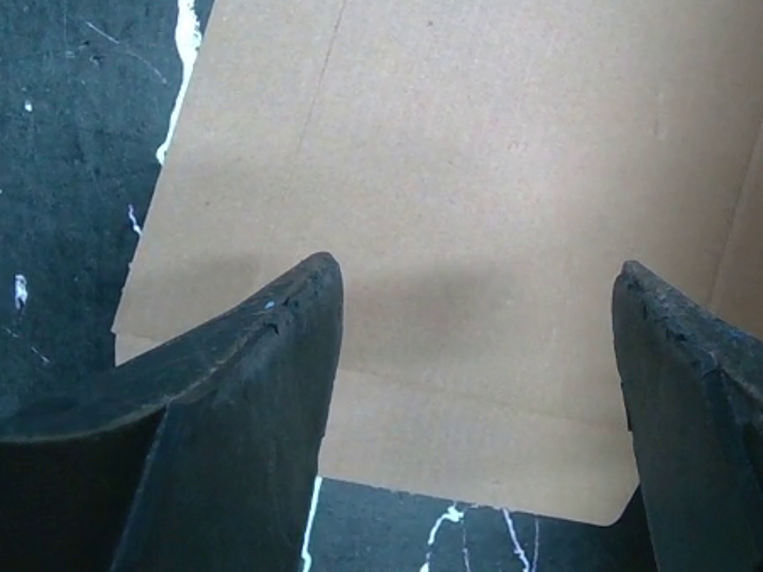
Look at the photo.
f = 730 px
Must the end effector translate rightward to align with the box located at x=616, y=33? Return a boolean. True
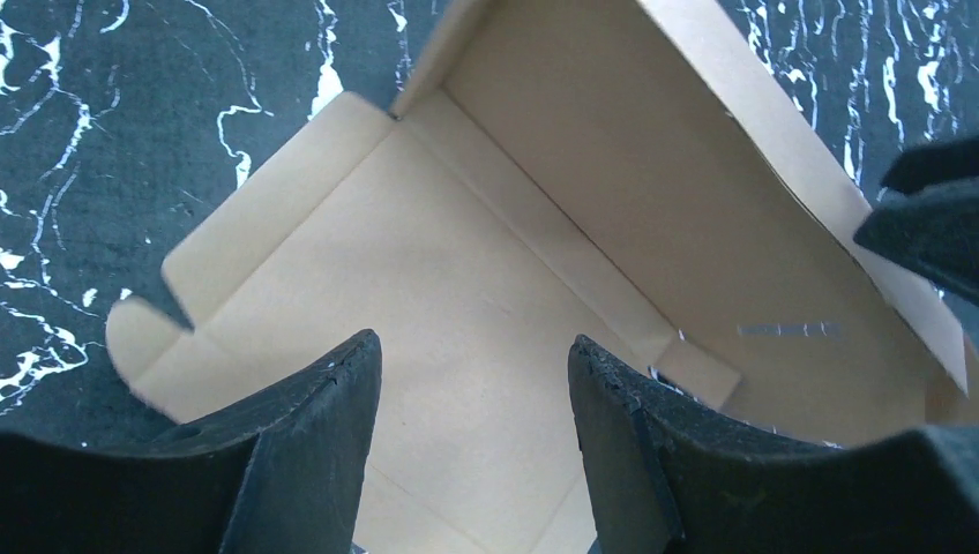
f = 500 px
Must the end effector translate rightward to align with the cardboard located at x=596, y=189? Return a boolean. True
